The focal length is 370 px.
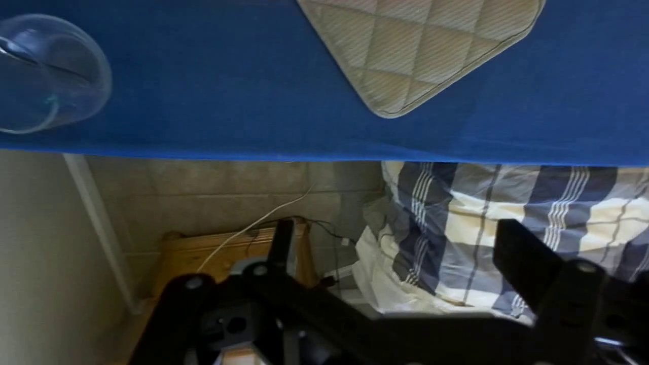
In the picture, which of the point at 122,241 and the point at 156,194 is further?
the point at 122,241

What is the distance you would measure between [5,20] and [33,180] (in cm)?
109.1

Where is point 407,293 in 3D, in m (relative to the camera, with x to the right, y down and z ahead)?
(0.228, 0.308, 1.062)

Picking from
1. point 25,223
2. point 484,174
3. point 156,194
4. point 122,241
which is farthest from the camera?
point 122,241

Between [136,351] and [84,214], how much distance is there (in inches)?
64.61

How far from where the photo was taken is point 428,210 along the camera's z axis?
859 mm

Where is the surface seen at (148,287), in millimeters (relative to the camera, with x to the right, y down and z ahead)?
(-897, 513, 1864)

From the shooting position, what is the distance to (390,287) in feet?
3.605

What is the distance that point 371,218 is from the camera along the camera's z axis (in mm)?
1223

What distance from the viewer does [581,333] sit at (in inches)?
3.17

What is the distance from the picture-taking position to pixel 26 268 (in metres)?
1.158

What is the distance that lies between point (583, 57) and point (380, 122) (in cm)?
23.8

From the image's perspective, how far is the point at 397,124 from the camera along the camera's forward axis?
44.2 cm

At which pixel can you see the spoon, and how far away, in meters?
[20,57], 0.337 meters

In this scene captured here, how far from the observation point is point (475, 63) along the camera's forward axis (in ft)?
1.345

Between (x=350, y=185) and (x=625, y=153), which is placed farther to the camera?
(x=350, y=185)

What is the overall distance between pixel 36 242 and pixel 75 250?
0.207m

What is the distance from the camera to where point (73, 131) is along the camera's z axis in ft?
1.309
